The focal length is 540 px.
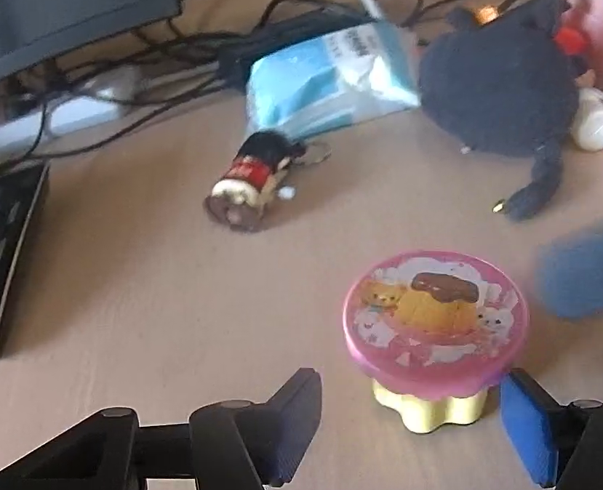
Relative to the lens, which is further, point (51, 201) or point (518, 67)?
point (51, 201)

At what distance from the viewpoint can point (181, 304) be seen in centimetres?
25.0

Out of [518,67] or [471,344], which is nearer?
[471,344]

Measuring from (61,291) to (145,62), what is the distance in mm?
258

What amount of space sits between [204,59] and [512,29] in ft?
0.932

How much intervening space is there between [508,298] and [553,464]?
0.218 ft

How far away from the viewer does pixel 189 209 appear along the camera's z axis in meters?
0.306

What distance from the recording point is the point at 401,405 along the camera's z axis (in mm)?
166

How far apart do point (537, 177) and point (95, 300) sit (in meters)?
0.230

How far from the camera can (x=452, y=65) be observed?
261 millimetres

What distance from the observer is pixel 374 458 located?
0.563ft

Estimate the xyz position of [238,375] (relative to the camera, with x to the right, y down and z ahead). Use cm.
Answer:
(-2.6, 5.1, 21.2)

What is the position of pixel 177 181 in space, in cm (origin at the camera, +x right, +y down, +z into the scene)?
(-7.8, -3.9, 33.3)

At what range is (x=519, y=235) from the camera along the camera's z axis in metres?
0.234

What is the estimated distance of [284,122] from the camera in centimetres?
32.2

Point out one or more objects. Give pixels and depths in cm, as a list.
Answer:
- pudding toy (434, 328): 14.7 cm

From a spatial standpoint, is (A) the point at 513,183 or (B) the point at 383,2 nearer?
(A) the point at 513,183

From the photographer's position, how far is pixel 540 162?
25.3 cm
